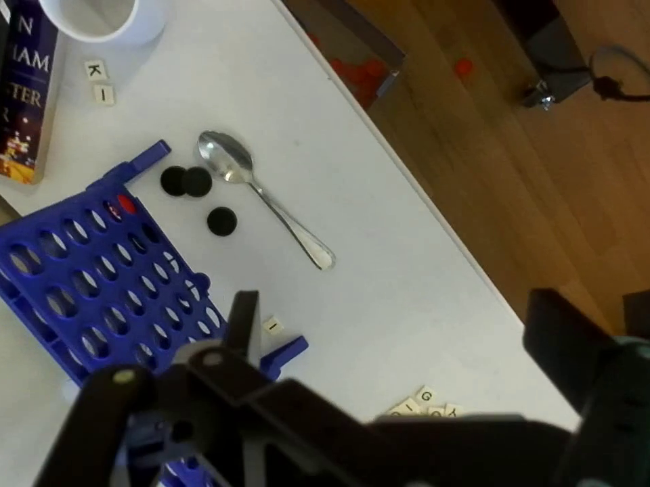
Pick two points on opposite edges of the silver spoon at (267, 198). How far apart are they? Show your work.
True span ≈ 19.3 cm
Endpoints: (202, 133), (334, 264)
Span in pixels = sqrt((334 - 202)^2 + (264 - 133)^2) = 186 px
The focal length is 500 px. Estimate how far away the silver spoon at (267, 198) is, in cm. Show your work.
Depth = focal length * true span / span in pixels = 500 * 19.3 / 186 = 51.9 cm
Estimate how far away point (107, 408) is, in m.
0.096
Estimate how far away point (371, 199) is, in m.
0.513
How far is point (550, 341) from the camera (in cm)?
14.6
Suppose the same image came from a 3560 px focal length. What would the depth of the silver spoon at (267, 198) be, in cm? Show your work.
Depth = focal length * true span / span in pixels = 3560 * 19.3 / 186 = 369.4 cm
